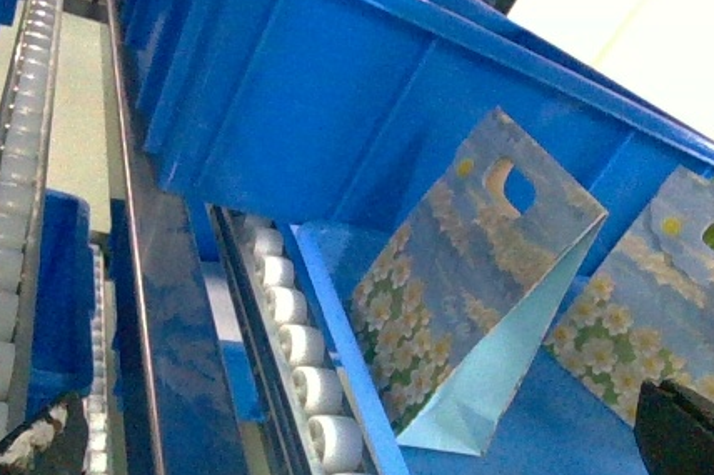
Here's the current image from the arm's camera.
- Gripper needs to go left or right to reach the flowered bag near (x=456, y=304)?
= right
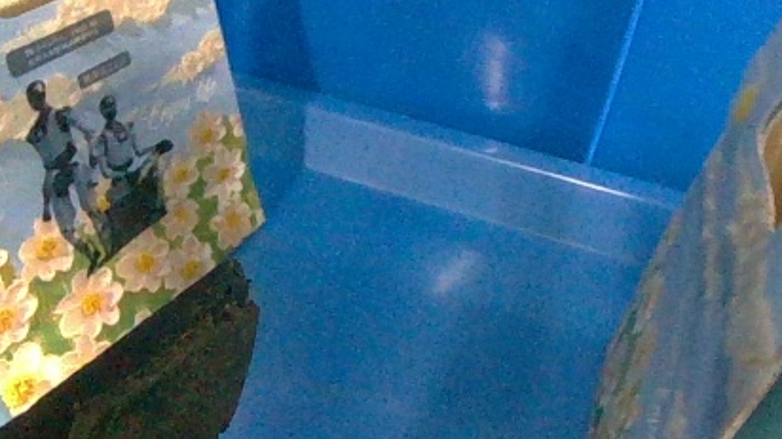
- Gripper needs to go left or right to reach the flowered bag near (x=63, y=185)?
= left
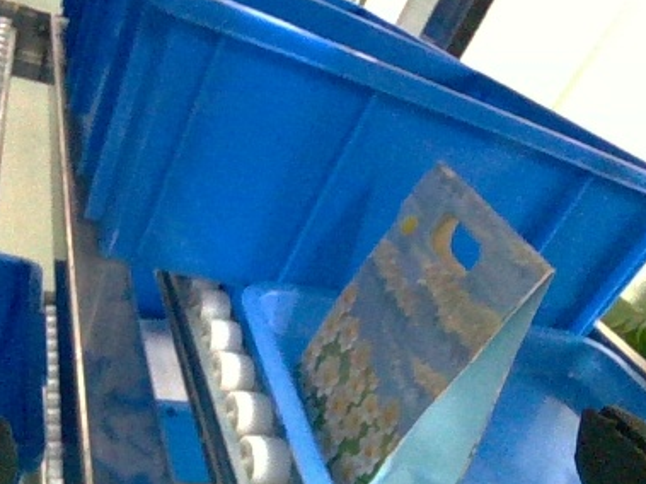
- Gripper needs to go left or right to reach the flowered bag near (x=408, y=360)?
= right
